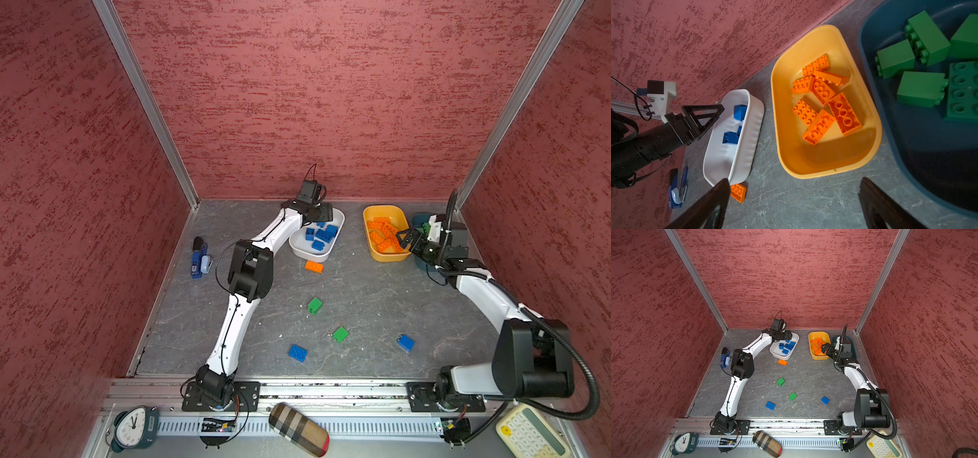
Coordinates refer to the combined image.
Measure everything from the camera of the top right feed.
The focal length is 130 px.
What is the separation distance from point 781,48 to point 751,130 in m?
0.27

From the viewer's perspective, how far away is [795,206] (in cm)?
26.1

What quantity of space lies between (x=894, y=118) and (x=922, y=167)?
65mm

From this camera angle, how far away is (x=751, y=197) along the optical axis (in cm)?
33.5

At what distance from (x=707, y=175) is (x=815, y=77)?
380 millimetres

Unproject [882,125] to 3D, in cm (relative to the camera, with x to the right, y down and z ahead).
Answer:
(10.1, 1.2, 15.4)

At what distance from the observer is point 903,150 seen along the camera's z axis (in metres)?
0.18

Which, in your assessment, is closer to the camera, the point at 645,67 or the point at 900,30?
the point at 900,30

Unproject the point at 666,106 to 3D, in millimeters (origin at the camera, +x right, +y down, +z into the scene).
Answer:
(-280, -16, 284)

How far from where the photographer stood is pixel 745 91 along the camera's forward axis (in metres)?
0.36

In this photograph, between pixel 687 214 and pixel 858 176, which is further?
pixel 858 176

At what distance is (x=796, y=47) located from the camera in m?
0.28

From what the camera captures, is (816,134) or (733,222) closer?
(816,134)

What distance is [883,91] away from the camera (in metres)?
0.21

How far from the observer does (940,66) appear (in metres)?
0.18

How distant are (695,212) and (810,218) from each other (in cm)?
22.9

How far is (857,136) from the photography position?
22.3 centimetres
